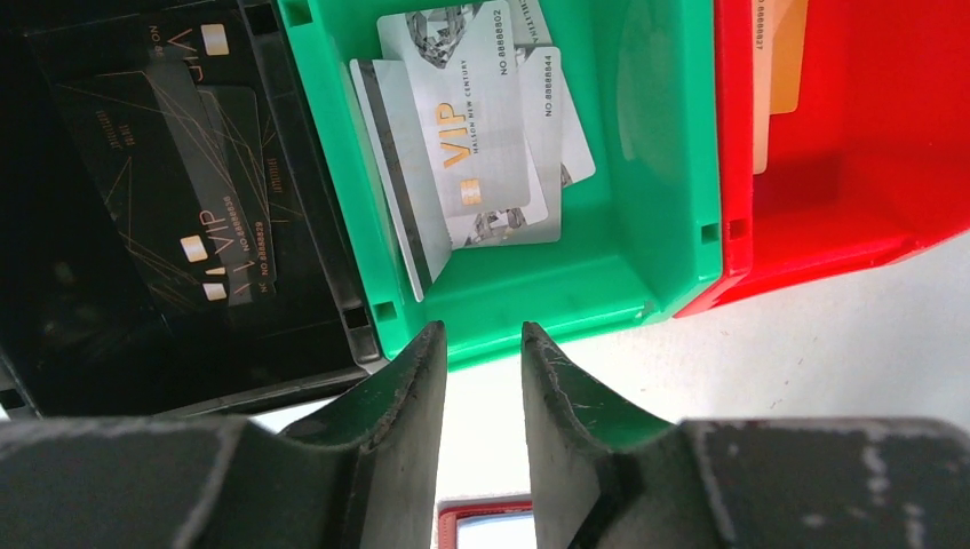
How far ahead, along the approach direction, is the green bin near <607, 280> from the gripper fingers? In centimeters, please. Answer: 5.9
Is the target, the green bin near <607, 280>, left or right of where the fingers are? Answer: right
